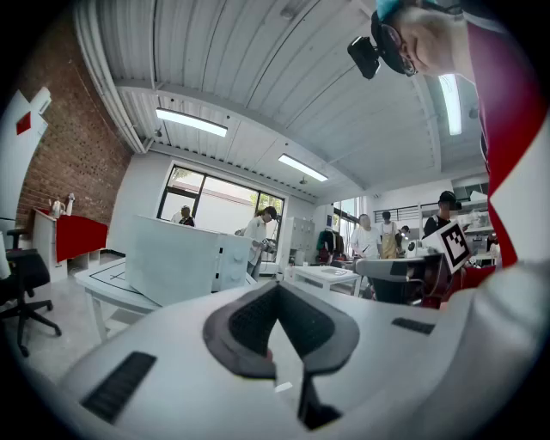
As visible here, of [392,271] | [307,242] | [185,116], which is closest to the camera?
[392,271]

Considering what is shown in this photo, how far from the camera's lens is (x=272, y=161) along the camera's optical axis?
9.459ft

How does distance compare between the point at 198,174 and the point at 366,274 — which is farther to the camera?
the point at 198,174

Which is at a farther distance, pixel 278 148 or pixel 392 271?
pixel 278 148

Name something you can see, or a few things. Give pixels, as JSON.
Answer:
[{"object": "microwave", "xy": [184, 257]}]

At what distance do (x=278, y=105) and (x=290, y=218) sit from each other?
2872mm

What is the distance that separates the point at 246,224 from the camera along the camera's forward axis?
3.642 m

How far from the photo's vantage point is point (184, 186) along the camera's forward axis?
2.866 metres

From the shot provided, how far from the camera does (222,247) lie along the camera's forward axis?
1.507 ft

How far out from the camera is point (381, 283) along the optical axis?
149 millimetres

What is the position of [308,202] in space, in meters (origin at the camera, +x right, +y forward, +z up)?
(1.171, 4.562, 0.609)

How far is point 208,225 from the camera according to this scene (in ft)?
10.283

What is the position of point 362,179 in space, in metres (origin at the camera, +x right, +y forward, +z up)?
(2.217, 2.888, 1.028)

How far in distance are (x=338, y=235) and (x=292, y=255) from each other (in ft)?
6.864

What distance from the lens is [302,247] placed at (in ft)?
12.435

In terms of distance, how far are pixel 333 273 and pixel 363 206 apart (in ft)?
21.643

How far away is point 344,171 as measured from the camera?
2590 mm

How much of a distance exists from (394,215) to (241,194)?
7.470 m
